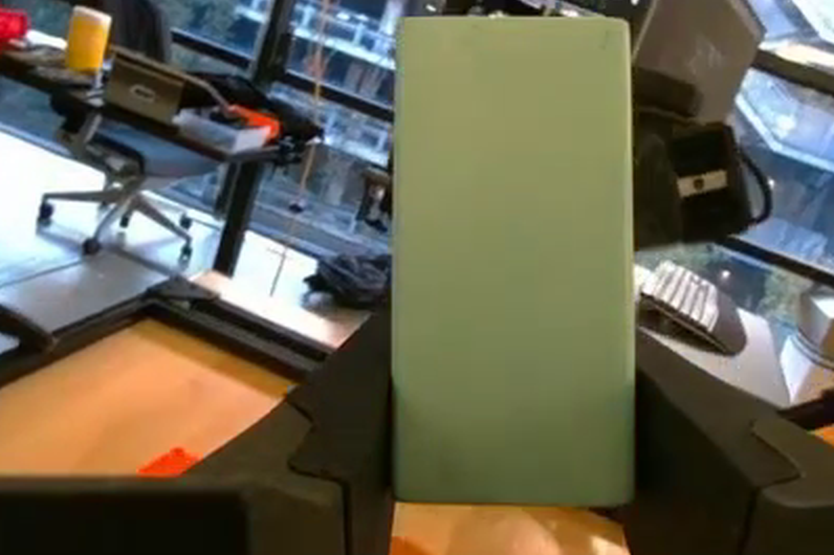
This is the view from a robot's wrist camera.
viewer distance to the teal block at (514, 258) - 8.7 centimetres
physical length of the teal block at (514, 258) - 6.3 centimetres
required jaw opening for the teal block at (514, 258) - 3.1 centimetres
